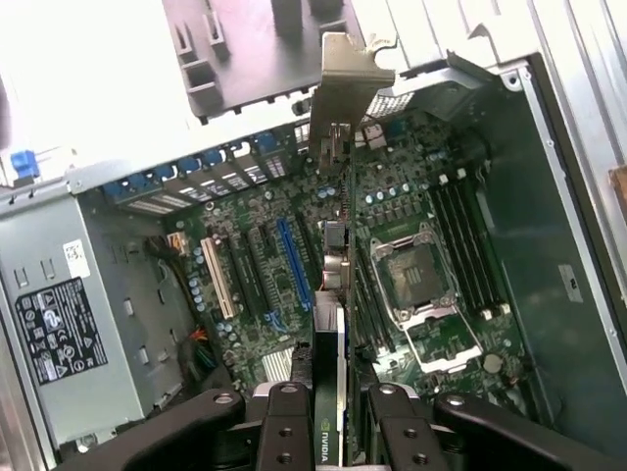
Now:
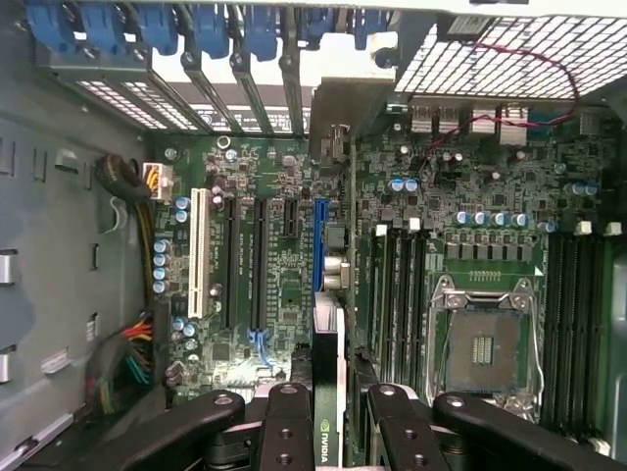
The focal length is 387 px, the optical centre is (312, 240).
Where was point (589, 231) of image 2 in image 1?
[446, 180]
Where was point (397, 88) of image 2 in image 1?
[297, 141]
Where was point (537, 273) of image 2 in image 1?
[430, 216]
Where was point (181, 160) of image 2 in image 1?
[187, 226]
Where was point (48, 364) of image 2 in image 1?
[160, 357]
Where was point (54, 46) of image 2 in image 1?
[116, 193]
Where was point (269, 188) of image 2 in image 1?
[247, 224]
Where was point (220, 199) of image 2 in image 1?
[220, 241]
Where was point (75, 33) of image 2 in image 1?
[123, 183]
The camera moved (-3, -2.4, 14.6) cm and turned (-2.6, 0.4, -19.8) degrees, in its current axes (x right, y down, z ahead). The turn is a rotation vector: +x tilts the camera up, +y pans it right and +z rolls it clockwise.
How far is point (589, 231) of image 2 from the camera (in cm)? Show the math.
In image 1: (446, 180)
Lens distortion: small
With the camera's turn undone = (446, 180) rotated by (2.6, -0.4, 19.8) degrees = (459, 211)
Shift in x = 459 - 589 = -130 px
Pixels from centre = 459 - 312 = 147 px
Depth = (focal length * move right - pixels from centre * move ahead) / shift = (387 * (-3) - 147 * 14.6) / (-130) = (-1161 - 2146.2) / (-130) = -3307.2 / (-130) = 25.4 cm
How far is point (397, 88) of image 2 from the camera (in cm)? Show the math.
In image 1: (297, 141)
Lens distortion: small
With the camera's turn undone = (297, 141) rotated by (2.6, -0.4, 19.8) degrees = (332, 123)
Shift in x = 332 - 397 = -65 px
Pixels from centre = 332 - 312 = 20 px
Depth = (focal length * move right - pixels from centre * move ahead) / shift = (387 * (-3) - 20 * 14.6) / (-65) = (-1161 - 292) / (-65) = -1453 / (-65) = 22.4 cm
